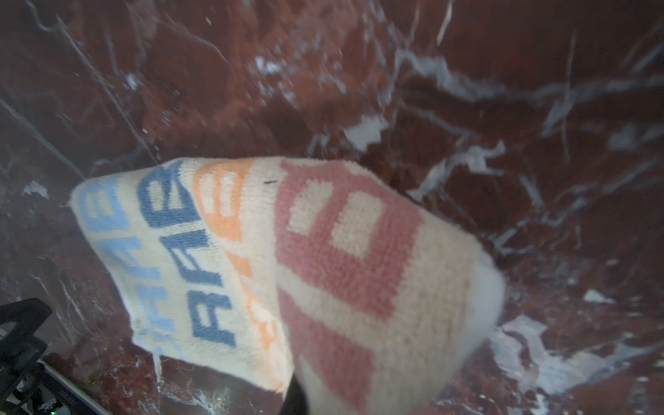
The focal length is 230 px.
how far away is the spot at pixel (495,266) from the camera in this shot
I need it in centimetres. Format: JSON
Answer:
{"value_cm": 10.9}
What's the distance to the spot at pixel (433,51) from the camera position? I need it in centimetres. Format: JSON
Answer:
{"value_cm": 10.3}
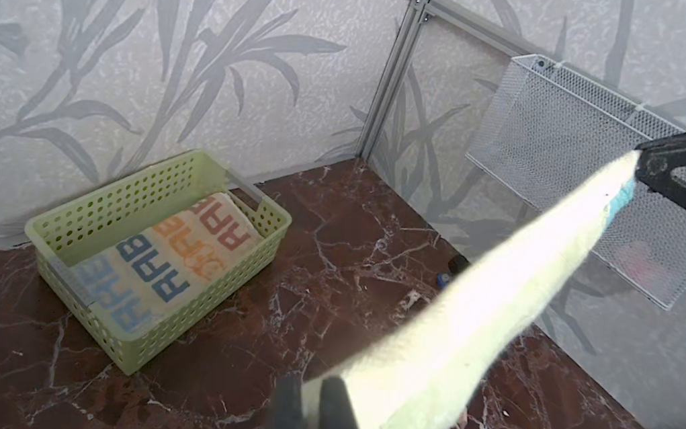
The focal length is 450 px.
how far away is the spot at pixel (267,163) from the camera in this shot
I need it in centimetres. Format: JSON
Answer:
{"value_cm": 91.3}
What's the distance to the spot at pixel (138,423) from the camera position? I need it in centimetres. Format: JSON
Answer:
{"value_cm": 51.4}
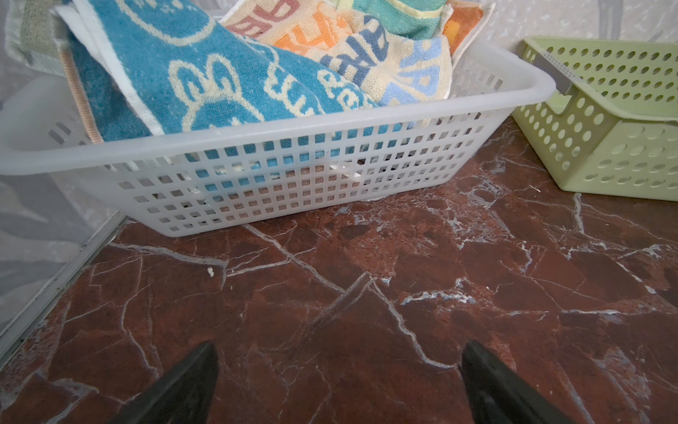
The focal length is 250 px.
how far away is the spot at pixel (255,237) from the camera in this shot
I need it in centimetres. Format: JSON
Answer:
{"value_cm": 21.7}
What's the distance to the spot at pixel (248,384) from the camera position? I need it in centimetres. Format: JSON
Answer:
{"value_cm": 14.9}
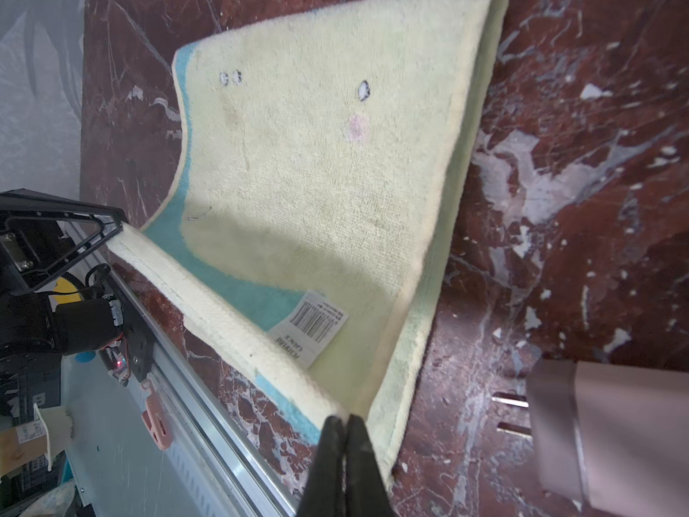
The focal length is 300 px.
how far away is the spot at pixel (397,473) from the camera in this shot
I need it in centimetres. Format: JSON
Answer:
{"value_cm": 17.7}
What's the distance to the spot at pixel (239,258) from the camera position? I need it in centimetres. Format: JSON
Answer:
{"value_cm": 20.3}
